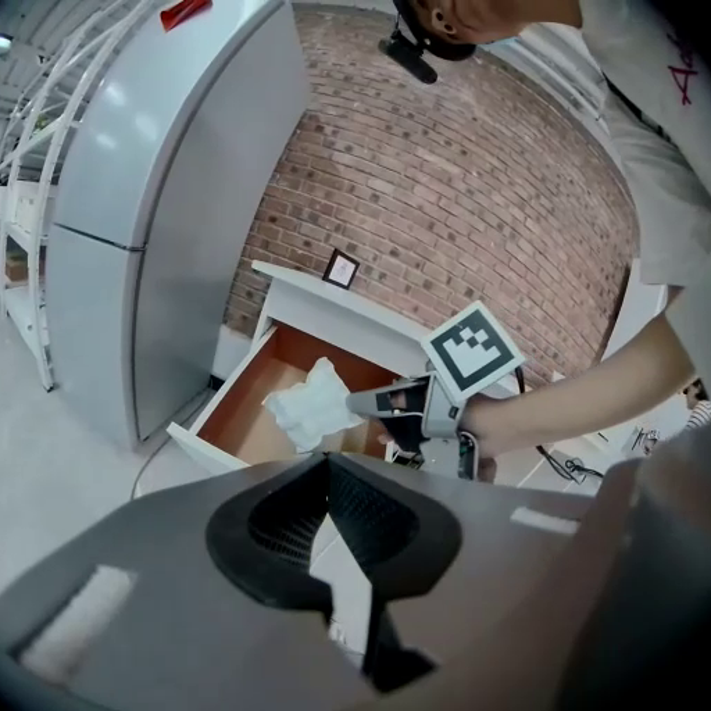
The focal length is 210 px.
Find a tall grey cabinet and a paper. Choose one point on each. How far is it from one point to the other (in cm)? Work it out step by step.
Tall grey cabinet: pixel (165, 208), depth: about 34.8 cm
Paper: pixel (311, 403), depth: about 27.1 cm
Gap in the image plane: about 52.9 cm
Depth gap = 34.8 - 27.1 = 7.7 cm
Distance = sqrt(gap in the image plane^2 + depth gap^2) = sqrt(52.9^2 + 7.7^2) = 53.5 cm
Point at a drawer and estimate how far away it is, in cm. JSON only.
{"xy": [252, 396], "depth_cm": 42.0}
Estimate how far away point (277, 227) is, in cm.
80.9
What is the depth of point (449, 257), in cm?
78.4
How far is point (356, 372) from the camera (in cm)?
48.8
